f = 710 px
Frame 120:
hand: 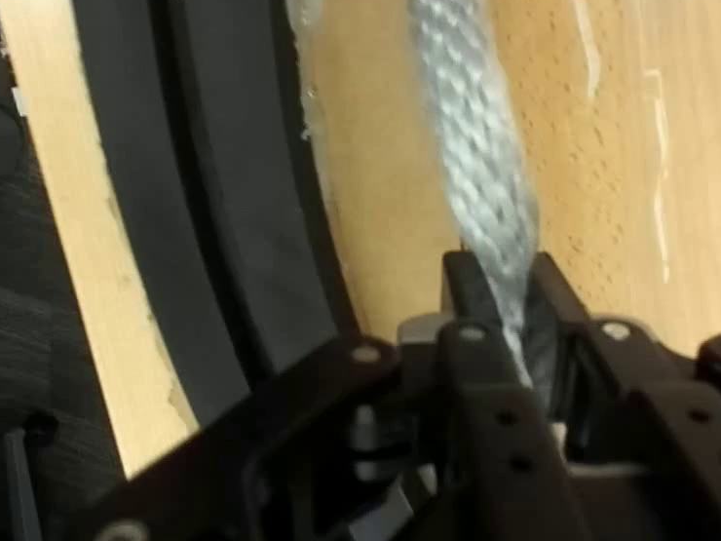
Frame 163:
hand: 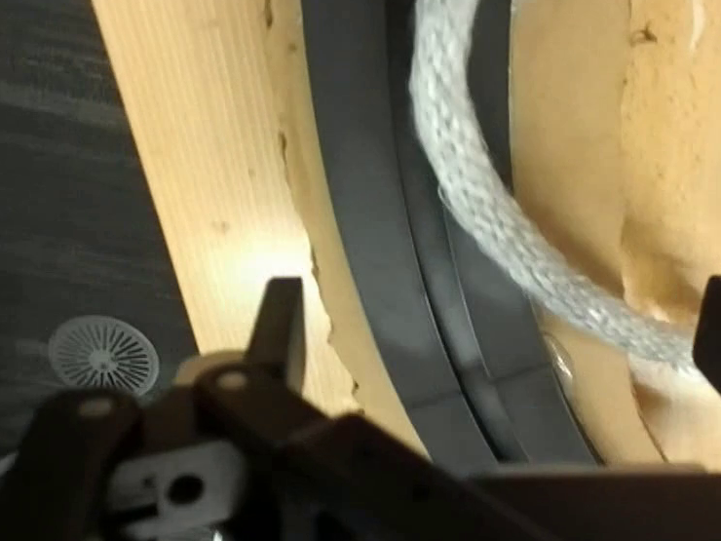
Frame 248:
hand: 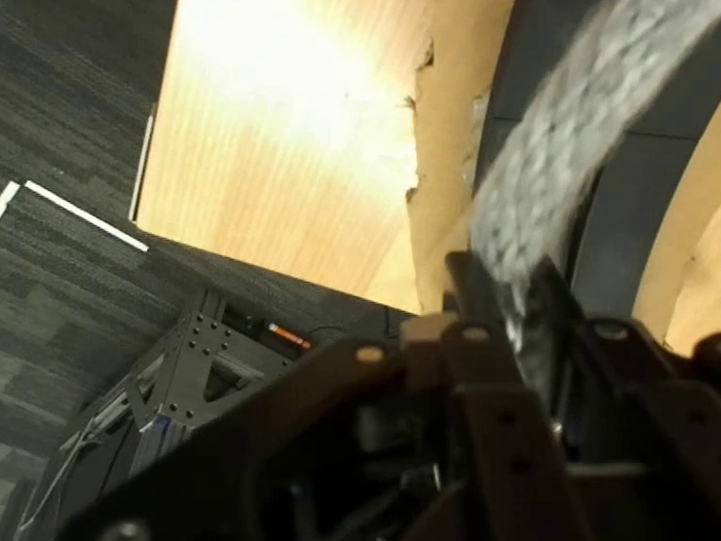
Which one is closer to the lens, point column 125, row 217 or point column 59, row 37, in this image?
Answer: It's point column 59, row 37.
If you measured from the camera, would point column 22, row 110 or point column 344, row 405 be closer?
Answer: Pretty sure it's point column 344, row 405.
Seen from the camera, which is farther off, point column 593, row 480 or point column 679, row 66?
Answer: Point column 679, row 66 is the more distant one.
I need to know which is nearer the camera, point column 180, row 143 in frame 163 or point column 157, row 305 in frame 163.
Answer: That would be point column 180, row 143 in frame 163.
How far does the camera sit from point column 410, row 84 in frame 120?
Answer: I'd say 21.9 centimetres.
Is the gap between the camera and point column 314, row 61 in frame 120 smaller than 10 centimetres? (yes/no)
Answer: no
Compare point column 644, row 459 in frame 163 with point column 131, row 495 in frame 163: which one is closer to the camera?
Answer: Point column 131, row 495 in frame 163.
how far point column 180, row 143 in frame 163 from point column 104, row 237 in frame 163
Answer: That's roughly 112.9 centimetres.
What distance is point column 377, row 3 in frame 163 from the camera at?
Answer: 21.7 centimetres or so.
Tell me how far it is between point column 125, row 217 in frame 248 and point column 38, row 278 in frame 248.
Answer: Close to 36.9 centimetres.
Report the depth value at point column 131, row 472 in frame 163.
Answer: That's 10.1 centimetres.
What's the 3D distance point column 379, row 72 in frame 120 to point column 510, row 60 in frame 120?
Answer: Somewhere around 6.6 centimetres.
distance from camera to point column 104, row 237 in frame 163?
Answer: 137.5 centimetres.
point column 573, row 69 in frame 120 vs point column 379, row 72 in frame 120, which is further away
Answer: Point column 573, row 69 in frame 120, it's more distant.
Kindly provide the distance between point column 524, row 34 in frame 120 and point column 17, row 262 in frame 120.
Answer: Looks like 148.0 centimetres.
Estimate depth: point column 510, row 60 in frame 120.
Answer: About 26.2 centimetres.
